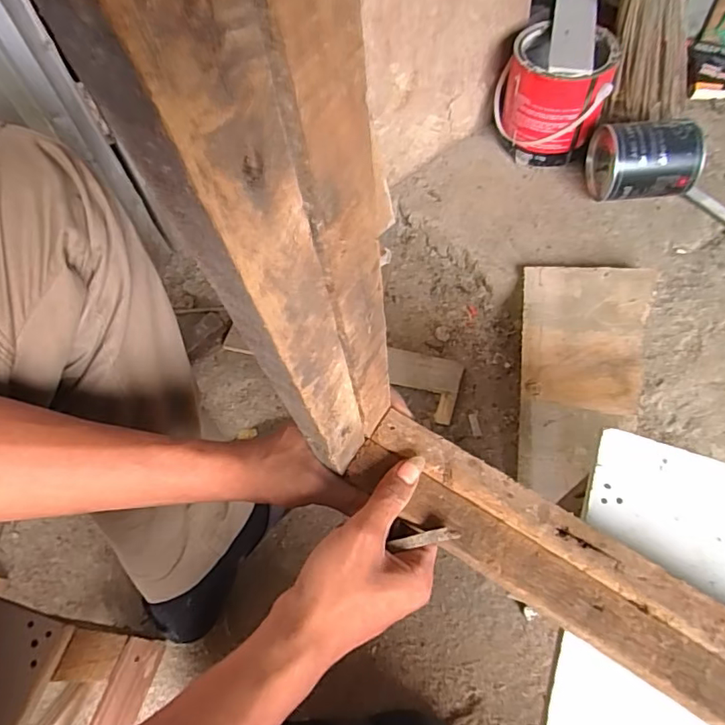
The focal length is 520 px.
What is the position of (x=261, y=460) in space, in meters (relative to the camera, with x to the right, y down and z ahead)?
(-0.074, 0.071, 0.381)

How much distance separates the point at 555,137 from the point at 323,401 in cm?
75.0

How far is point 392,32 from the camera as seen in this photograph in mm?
702

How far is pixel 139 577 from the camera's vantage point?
1.668ft

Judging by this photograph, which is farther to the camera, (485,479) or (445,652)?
(445,652)

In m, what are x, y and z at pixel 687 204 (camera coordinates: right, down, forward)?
(0.501, -0.243, 0.808)

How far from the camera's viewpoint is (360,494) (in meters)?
0.355

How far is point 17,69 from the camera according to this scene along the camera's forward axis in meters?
0.576

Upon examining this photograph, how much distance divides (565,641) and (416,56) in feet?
2.454

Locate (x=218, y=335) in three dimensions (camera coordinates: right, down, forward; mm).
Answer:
(-215, -40, 786)

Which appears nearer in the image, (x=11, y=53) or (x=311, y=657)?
(x=311, y=657)

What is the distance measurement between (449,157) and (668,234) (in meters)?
0.365

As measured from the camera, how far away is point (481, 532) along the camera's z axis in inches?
13.35

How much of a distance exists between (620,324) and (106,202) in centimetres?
61.9

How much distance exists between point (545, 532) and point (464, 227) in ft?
1.885

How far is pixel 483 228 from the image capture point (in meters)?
0.813

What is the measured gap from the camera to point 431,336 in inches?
30.08

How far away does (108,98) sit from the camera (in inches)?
4.02

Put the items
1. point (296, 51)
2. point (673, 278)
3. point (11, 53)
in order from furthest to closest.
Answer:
point (673, 278) > point (11, 53) > point (296, 51)

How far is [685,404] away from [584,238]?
0.287 m

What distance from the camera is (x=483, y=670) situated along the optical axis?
0.560m

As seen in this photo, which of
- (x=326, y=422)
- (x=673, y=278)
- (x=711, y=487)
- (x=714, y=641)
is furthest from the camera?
(x=673, y=278)

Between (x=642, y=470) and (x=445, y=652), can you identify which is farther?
(x=445, y=652)
